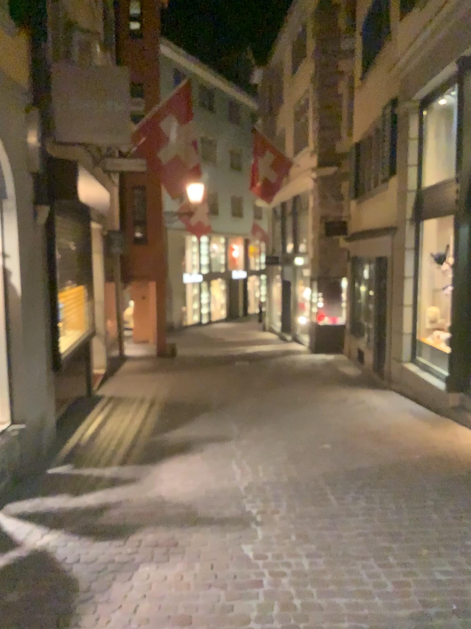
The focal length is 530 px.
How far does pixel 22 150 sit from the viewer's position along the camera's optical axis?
15.9ft

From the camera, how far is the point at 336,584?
2.92m

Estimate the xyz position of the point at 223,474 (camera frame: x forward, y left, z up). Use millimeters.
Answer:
(4695, 100, -1474)

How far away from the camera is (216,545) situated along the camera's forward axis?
3.37 meters

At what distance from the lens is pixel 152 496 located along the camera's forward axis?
418 cm

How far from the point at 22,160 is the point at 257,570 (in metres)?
3.95

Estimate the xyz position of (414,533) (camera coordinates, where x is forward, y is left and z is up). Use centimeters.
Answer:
(354, -120, -151)

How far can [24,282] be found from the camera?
190 inches

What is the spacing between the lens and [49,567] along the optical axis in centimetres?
309

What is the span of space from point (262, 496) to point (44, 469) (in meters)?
1.99

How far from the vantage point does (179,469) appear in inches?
189

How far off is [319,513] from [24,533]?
6.69 feet

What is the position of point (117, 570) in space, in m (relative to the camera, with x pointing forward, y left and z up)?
(3.07, 0.68, -1.52)

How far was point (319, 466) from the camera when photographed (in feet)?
16.0

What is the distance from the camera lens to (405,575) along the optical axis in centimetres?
303
